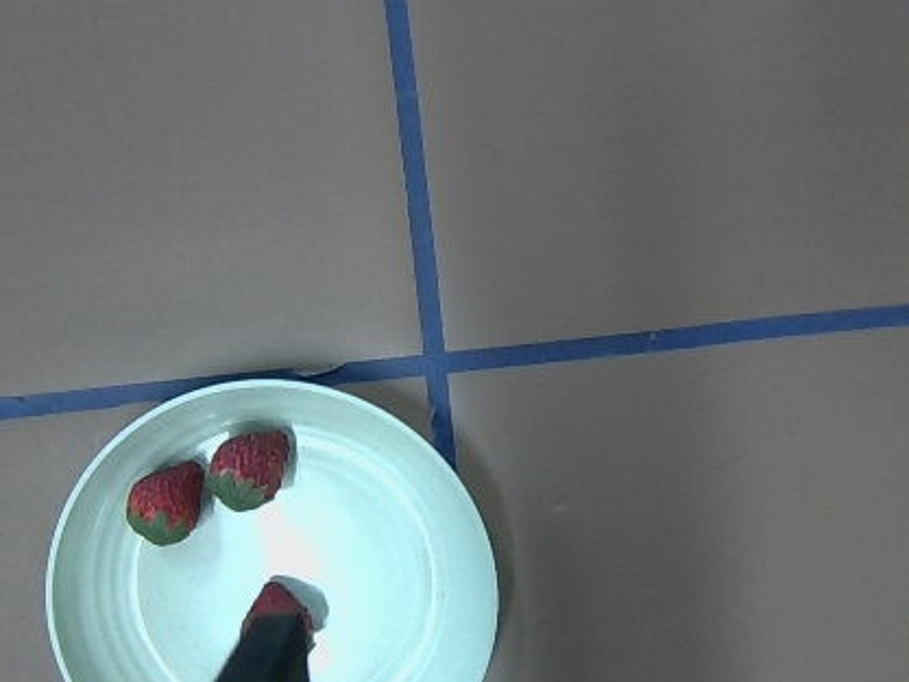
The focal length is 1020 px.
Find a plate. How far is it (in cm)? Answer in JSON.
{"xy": [393, 530], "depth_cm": 46.8}
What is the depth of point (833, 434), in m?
0.48
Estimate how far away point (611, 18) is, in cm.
45.2
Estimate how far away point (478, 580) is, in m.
0.46
